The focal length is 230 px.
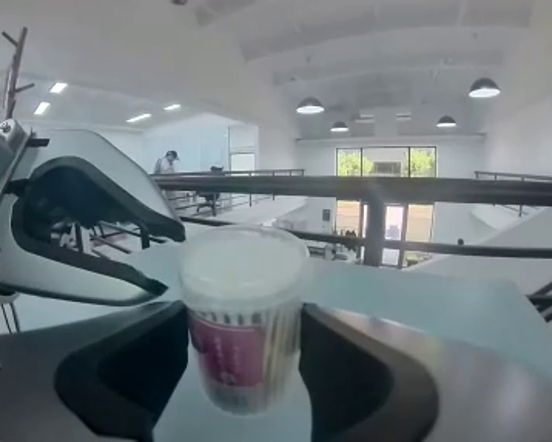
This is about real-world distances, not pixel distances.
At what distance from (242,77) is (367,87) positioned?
10.034 ft

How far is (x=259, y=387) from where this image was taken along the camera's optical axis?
0.093 m

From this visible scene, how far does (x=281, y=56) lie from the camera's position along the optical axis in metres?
4.151

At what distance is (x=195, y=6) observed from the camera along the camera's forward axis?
106.05 inches

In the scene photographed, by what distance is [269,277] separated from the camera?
8.2 cm

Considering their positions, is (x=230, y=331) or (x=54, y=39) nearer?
(x=230, y=331)

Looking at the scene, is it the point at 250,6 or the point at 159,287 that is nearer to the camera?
the point at 159,287

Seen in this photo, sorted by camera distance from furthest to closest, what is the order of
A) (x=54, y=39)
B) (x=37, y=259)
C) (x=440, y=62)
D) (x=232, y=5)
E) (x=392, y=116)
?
1. (x=392, y=116)
2. (x=440, y=62)
3. (x=232, y=5)
4. (x=54, y=39)
5. (x=37, y=259)

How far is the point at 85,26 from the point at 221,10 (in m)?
2.154

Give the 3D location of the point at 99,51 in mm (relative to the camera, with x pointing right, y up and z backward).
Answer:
(-2394, 2286, -2126)

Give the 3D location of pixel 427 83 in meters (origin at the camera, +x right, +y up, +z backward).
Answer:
(3.702, 3.099, -4.498)

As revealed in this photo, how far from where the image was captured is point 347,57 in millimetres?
4102

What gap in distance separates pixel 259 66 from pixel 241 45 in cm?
70.3

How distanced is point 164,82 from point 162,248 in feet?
12.025

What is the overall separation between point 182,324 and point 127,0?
4086 millimetres

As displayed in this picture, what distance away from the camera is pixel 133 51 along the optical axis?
8.242 ft

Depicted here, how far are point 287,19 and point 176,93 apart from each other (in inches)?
94.91

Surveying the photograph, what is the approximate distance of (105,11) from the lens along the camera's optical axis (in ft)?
6.037

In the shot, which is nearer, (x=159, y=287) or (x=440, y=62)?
(x=159, y=287)

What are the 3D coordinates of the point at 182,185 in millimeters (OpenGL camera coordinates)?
(-508, 188, -1192)

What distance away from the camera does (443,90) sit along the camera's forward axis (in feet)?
14.630

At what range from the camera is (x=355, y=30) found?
3.280 meters

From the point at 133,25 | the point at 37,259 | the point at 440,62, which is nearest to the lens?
the point at 37,259
